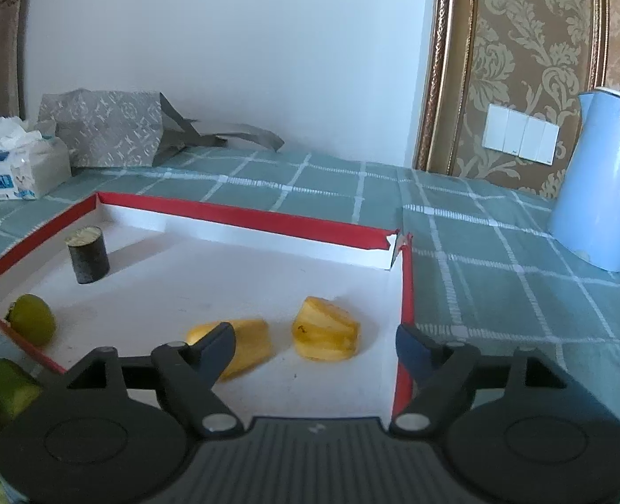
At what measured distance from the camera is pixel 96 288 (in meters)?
0.224

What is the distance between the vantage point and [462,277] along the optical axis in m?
0.279

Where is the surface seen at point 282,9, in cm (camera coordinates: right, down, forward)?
(-6.2, -51.9, 56.5)

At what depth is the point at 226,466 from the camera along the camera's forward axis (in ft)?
0.147

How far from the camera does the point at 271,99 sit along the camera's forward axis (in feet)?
2.209

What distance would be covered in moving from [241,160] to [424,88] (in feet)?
1.181

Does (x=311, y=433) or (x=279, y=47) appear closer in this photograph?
(x=311, y=433)

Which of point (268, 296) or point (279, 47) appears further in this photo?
point (279, 47)

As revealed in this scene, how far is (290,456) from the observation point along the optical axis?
0.159ft

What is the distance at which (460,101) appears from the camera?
0.527 meters

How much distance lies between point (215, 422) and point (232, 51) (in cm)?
76.2

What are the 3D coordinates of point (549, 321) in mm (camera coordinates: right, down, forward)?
(209, 62, 229)

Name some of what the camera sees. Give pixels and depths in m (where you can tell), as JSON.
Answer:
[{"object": "green fruit", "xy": [32, 319]}, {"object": "dark cut cylinder", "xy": [87, 255], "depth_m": 0.217}, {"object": "red-rimmed box", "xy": [246, 219], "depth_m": 0.285}]

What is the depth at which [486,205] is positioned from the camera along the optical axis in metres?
0.435

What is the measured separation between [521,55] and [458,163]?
27.2cm

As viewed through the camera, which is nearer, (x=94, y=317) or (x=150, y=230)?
(x=94, y=317)

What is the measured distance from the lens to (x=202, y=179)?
42.9 cm

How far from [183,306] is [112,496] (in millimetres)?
196
